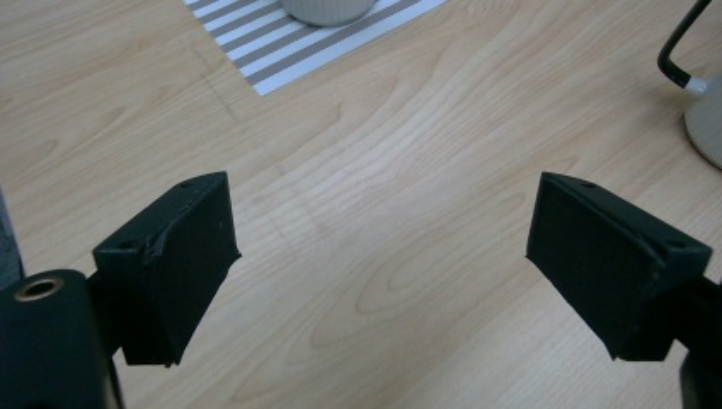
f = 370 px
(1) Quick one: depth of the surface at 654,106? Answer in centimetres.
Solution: 26.4 centimetres
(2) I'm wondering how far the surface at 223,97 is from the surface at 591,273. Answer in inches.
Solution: 10.5 inches
